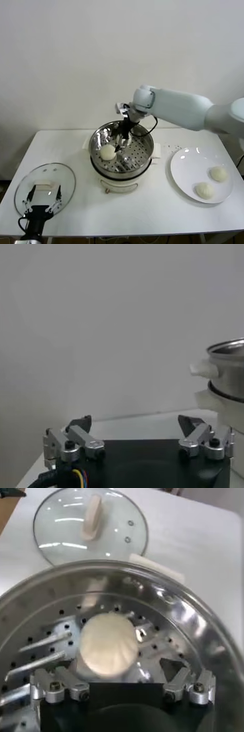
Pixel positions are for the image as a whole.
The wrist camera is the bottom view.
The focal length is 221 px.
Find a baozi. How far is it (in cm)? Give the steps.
Pixel: (106, 644)
Endpoints: (104, 678), (112, 612)
Size in pixels = sqrt((112 - 104)**2 + (678 - 612)**2) = 66 px
True size ~ 8.1 cm
Depth = focal length * true size / size in pixels = 221 * 8.1 / 66 = 27.1 cm
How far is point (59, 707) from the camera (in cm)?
14.0
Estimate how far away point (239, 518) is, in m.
0.632
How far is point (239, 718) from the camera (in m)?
0.222
